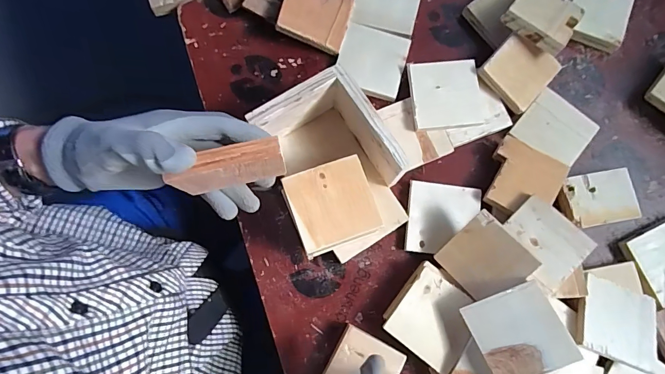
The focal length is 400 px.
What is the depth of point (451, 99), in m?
0.523
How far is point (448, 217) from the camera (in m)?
0.502
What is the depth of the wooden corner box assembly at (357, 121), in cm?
47.8
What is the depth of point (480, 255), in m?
0.462
